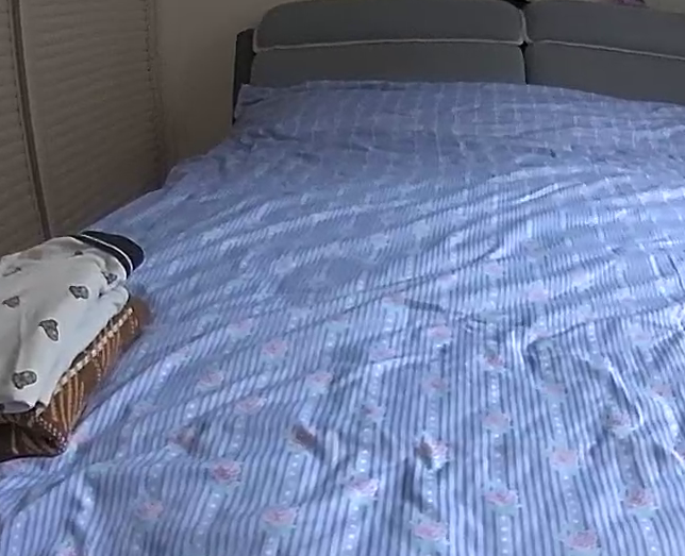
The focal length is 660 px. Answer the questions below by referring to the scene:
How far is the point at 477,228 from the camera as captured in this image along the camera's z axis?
890mm

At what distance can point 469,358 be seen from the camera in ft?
1.93

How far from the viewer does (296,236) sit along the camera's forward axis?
2.942ft

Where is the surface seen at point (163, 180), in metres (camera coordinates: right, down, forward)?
(-0.732, -0.417, 2.599)

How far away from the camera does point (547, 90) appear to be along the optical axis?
181.0 cm

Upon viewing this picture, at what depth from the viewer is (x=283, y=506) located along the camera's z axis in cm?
42.8

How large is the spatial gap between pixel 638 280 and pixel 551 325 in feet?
0.55

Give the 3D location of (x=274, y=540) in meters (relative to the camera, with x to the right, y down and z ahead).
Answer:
(-0.046, 0.169, 0.400)

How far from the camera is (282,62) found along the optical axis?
6.884 ft

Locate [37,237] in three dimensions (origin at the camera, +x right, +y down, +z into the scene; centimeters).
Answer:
(-87.5, -14.8, 174.2)

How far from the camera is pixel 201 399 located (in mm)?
553

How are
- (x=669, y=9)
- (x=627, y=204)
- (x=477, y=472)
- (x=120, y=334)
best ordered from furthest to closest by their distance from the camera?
(x=669, y=9) > (x=627, y=204) > (x=120, y=334) > (x=477, y=472)

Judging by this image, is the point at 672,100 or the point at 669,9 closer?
the point at 672,100

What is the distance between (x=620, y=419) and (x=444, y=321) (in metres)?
0.21

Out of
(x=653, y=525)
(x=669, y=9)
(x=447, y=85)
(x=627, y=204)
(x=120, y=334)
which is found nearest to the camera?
(x=653, y=525)

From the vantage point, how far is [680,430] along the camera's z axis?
0.48 m

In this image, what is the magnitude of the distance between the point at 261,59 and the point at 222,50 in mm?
367

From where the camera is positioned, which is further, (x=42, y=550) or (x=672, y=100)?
(x=672, y=100)

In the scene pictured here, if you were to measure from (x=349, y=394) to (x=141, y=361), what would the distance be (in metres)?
0.22

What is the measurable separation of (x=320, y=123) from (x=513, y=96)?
1.743 ft

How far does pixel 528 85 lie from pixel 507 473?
1.64 meters

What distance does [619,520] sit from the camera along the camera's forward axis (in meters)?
0.40

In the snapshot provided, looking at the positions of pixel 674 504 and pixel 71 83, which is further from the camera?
pixel 71 83
